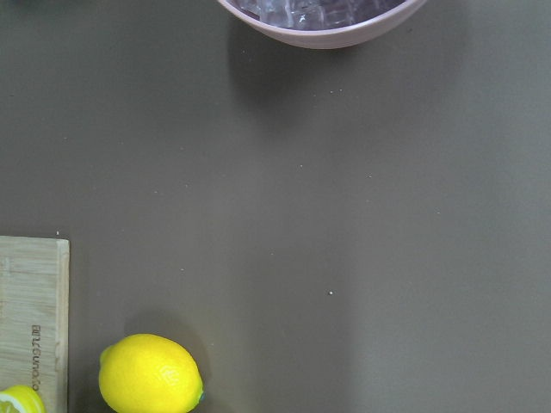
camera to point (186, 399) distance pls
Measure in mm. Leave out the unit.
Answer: 328
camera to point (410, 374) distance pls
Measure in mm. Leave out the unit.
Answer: 324
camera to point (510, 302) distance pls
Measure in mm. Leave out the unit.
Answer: 308
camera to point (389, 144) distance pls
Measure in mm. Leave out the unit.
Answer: 331
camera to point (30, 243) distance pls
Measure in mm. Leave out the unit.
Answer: 401
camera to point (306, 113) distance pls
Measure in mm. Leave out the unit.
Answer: 349
